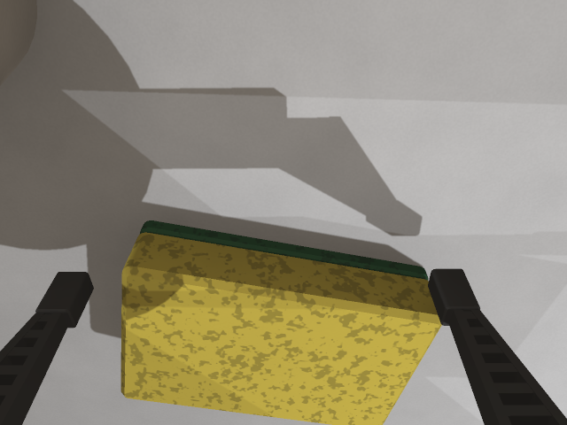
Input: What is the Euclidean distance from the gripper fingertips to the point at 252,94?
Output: 0.058 metres
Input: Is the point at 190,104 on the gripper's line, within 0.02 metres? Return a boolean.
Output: False
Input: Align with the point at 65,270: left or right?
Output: Left
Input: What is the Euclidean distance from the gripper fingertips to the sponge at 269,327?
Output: 0.016 metres
